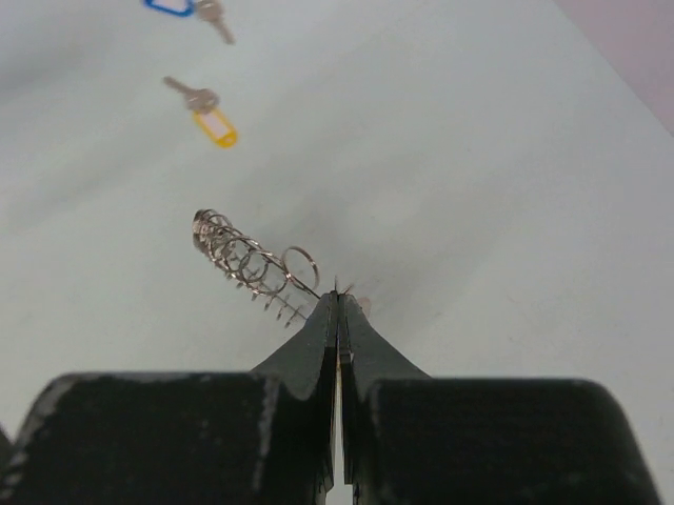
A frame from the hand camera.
Looking down from my wrist, is the yellow-tagged key at (214, 123) off to my left? Write 1 for yes and 0 for no.
Answer:
1
What is the forward (approach-axis) distance from the jaw tips to the yellow-tagged key at (214, 123) in inches? Leave out the unit.
Answer:
10.0
